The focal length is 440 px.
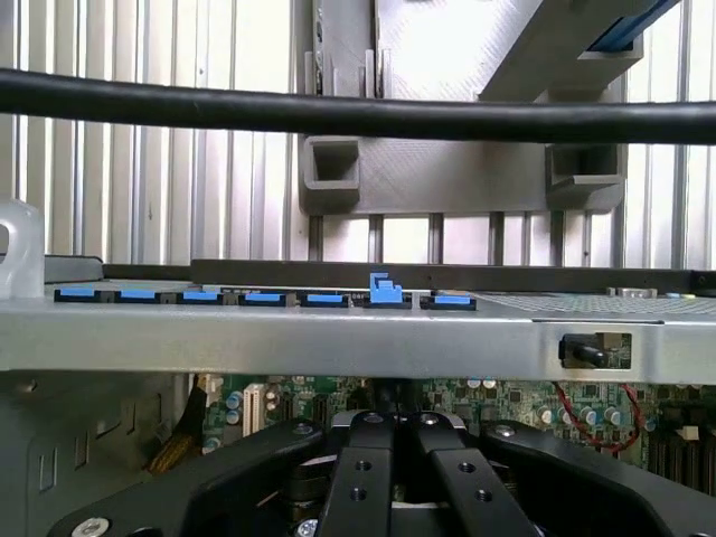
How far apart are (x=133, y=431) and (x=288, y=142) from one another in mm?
192

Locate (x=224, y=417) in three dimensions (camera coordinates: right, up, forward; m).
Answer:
(-0.083, -0.090, 0.273)

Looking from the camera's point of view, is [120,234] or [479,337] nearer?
[479,337]

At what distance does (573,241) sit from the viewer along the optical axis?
28.9cm

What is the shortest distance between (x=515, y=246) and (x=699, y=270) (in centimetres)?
10.8

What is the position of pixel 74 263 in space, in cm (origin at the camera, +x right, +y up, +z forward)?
(-16.5, 0.6, 25.5)

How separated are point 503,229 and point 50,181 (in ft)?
0.997

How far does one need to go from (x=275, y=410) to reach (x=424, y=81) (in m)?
0.228

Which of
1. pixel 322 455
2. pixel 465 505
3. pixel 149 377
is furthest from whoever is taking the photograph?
pixel 149 377

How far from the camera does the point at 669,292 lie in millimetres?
266

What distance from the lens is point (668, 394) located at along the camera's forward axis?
26.6 centimetres

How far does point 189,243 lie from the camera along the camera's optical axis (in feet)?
0.958

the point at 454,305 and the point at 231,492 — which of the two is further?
the point at 454,305

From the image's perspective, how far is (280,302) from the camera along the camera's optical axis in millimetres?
137

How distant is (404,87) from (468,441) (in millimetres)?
238

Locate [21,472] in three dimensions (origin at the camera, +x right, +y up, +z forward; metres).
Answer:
(-0.109, -0.064, 0.141)

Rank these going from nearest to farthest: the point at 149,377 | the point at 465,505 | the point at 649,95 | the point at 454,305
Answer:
1. the point at 465,505
2. the point at 454,305
3. the point at 149,377
4. the point at 649,95

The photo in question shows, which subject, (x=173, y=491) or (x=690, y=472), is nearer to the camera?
(x=173, y=491)

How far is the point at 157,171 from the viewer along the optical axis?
0.959 ft

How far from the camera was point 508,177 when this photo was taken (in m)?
0.284

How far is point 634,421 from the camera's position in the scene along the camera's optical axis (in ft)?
0.870

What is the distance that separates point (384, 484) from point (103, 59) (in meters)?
0.327

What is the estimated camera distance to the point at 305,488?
10.0cm
